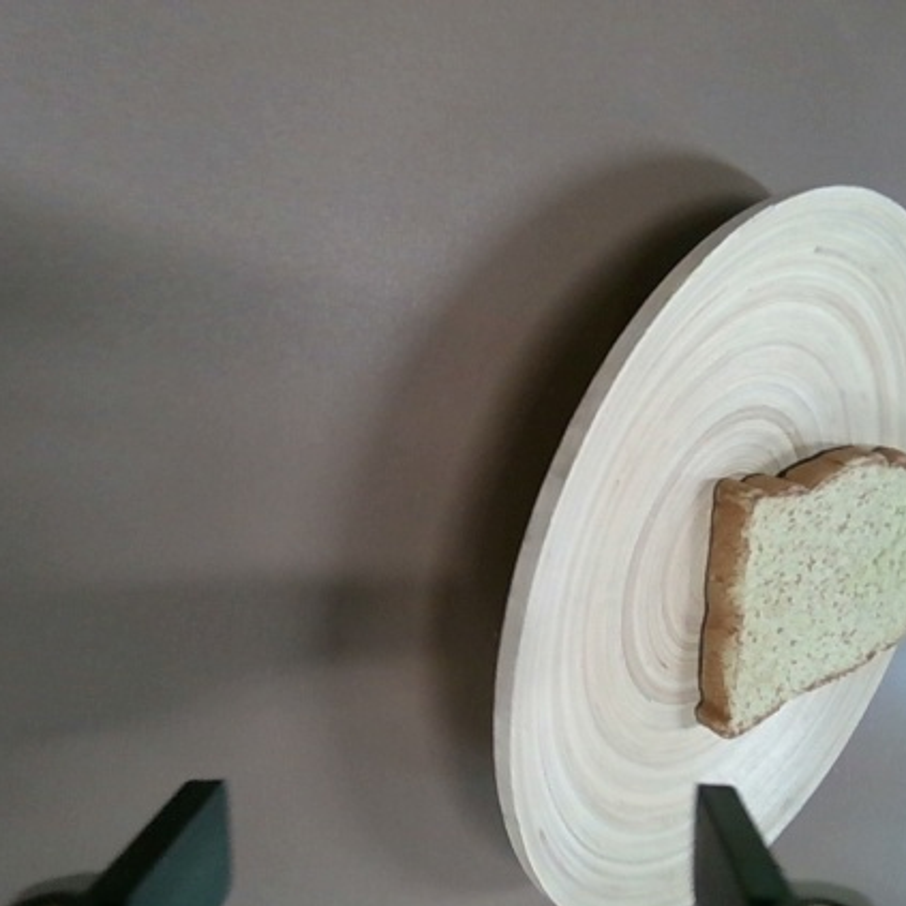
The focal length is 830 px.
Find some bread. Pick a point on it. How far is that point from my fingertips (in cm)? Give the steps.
Where the fingertips would meet: at (460, 837), depth ≈ 16.4 cm
Bread: at (821, 547), depth ≈ 36.8 cm
Forward = object depth - fingertip depth = 36.8 - 16.4 = 20.4 cm
Right of the fingertips ≈ 14.8 cm
Down from the fingertips ≈ -5.2 cm
Straight-line distance = √(forward² + right² + down²) = √(20.4² + 14.8² + (-5.2)²) = 25.7 cm
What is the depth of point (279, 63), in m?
0.19
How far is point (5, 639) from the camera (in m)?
0.18
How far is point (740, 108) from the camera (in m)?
0.30
